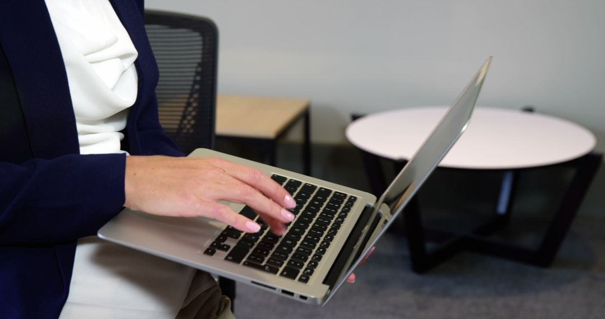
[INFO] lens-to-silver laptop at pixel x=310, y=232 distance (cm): 95.7
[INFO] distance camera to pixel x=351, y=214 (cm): 99.8
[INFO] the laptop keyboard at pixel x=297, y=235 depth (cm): 95.0
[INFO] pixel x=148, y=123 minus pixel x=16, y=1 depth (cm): 17.4
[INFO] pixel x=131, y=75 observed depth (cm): 103.4
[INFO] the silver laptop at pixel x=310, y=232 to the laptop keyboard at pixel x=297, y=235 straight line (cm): 1.6
